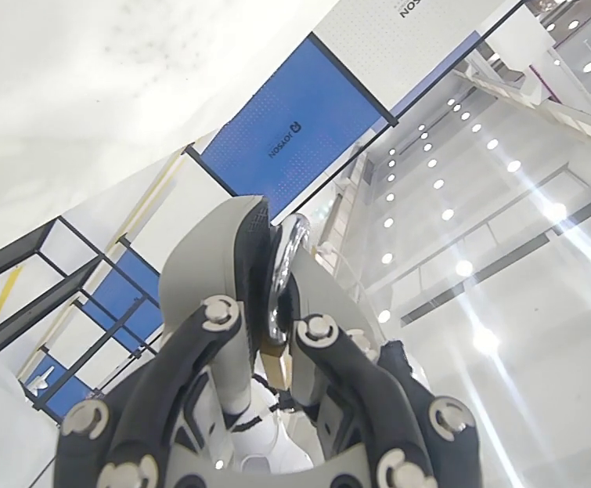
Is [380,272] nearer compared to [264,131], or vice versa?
[264,131]

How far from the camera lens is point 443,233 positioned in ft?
32.536

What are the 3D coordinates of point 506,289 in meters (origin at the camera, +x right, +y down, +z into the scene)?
(4.711, 1.017, 8.520)

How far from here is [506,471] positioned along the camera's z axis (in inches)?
283.04

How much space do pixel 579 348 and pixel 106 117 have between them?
9.018 meters

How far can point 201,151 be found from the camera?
135.57 inches

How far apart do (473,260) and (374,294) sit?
8.595 ft

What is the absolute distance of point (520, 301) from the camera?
8.234 m

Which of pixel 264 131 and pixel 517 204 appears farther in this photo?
pixel 517 204

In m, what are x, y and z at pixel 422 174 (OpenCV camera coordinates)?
(3.677, -2.022, 10.976)

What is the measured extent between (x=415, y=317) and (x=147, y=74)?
395.43 inches

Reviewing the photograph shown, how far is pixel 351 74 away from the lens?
2798mm

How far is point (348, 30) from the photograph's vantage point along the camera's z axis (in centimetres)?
266.9

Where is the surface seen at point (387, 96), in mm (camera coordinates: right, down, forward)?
(689, -1106, 2811)

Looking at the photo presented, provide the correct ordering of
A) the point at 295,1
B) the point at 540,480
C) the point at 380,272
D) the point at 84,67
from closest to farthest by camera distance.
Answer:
the point at 84,67 → the point at 295,1 → the point at 540,480 → the point at 380,272

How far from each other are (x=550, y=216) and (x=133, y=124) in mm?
10213

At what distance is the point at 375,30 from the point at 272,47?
2597 mm

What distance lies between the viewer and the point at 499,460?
7332mm

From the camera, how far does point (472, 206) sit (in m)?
9.739

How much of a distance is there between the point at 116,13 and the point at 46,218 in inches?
9.24

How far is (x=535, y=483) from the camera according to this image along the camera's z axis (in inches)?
266.03

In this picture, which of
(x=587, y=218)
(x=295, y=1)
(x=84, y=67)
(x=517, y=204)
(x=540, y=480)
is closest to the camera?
(x=84, y=67)

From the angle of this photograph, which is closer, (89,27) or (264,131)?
(89,27)
